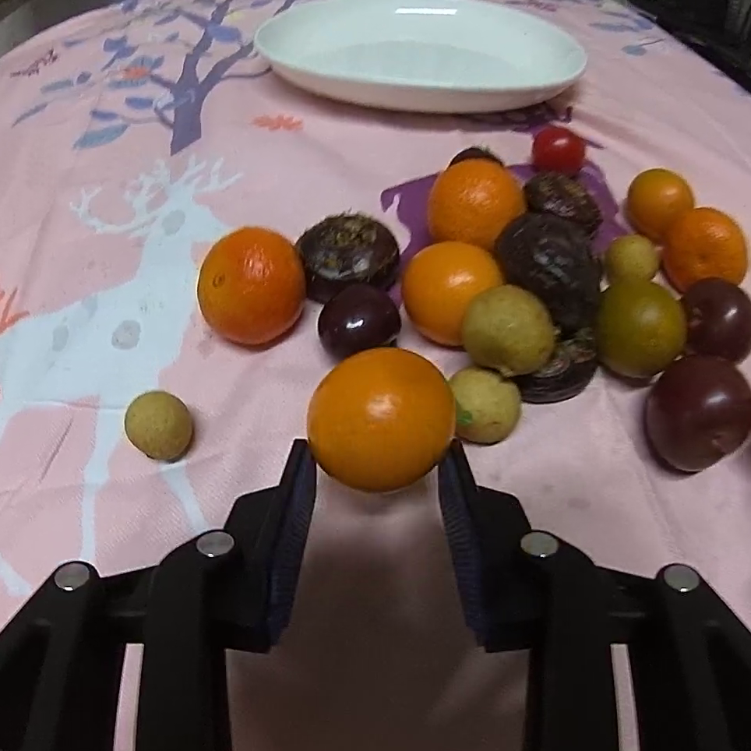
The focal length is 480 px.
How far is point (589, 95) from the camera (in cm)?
30.3
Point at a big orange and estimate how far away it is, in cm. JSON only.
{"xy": [383, 409], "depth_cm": 10.3}
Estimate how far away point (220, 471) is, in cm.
14.8
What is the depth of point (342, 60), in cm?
33.3
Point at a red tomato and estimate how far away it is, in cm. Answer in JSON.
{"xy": [557, 149], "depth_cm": 23.7}
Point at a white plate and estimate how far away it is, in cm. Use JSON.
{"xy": [383, 51], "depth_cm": 34.8}
